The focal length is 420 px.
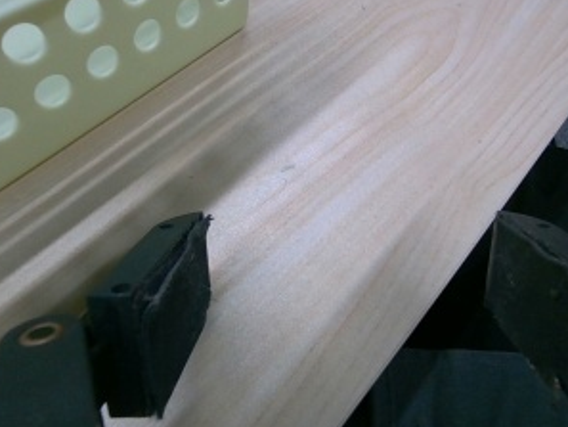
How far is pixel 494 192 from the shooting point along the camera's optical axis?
13.2 centimetres

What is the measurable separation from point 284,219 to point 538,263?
6.8 centimetres

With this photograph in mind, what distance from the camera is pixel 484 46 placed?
162 millimetres

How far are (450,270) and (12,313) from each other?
11.5 cm

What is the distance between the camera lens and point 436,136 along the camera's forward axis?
140 millimetres

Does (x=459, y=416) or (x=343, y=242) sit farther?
(x=459, y=416)

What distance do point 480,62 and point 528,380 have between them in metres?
0.140

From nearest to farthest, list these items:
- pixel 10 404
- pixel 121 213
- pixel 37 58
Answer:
pixel 10 404
pixel 37 58
pixel 121 213

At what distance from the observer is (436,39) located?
0.528 ft

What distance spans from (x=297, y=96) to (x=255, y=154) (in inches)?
1.10

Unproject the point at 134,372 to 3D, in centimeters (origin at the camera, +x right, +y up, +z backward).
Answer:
(-2.3, -2.5, -6.6)

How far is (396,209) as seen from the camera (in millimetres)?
126

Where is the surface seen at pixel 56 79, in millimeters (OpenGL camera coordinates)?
(-57, 33, -107)

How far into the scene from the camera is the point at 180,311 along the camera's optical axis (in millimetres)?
78

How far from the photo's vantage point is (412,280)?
0.117 meters

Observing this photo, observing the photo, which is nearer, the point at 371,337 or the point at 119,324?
the point at 119,324

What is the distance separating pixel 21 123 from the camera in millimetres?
109
